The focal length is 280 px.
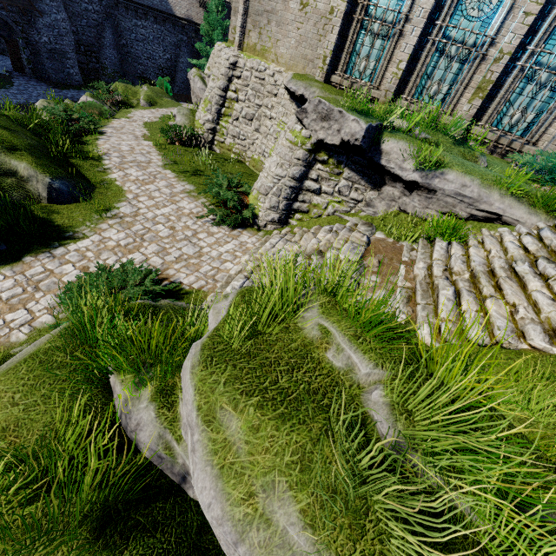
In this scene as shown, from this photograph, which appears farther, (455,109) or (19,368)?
(455,109)

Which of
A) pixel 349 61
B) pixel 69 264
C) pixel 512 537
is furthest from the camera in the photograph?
pixel 349 61

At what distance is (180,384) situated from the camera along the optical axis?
3076mm

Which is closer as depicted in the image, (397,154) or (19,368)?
(19,368)

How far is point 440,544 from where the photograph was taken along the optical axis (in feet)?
5.87

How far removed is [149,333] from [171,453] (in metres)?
1.45

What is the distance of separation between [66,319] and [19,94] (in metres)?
28.3

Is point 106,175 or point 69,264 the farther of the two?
point 106,175

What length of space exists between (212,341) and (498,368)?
410 cm

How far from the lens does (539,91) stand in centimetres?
925

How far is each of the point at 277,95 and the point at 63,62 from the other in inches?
1143

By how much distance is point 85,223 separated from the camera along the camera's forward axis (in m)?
8.17

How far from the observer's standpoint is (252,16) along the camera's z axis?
41.4ft

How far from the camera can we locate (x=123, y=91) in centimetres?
2020

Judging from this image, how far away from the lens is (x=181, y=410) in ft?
9.50

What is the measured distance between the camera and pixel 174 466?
2.82 metres

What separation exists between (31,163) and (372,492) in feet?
36.4

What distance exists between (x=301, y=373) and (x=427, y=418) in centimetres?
109

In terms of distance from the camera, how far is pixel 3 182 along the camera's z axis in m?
7.77

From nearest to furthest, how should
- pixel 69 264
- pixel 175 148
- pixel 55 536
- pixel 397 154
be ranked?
pixel 55 536
pixel 69 264
pixel 397 154
pixel 175 148

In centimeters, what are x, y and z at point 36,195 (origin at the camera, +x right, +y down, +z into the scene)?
(-711, -244, 816)

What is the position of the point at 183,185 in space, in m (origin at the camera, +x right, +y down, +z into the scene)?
(-3.71, -3.64, 10.95)

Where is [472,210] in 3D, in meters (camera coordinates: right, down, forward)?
(5.21, -1.81, 7.46)
